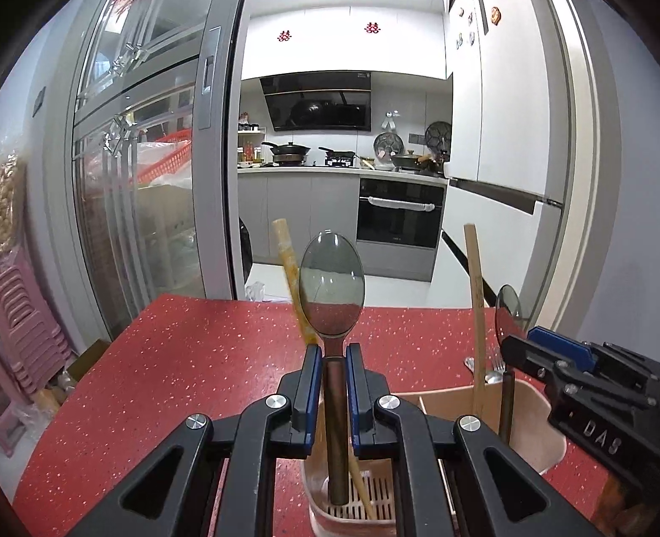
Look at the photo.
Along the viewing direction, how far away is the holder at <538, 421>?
112 millimeters.
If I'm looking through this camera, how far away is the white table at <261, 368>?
Not found.
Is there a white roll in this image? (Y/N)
N.
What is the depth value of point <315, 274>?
134 millimeters.
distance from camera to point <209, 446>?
58 millimeters.
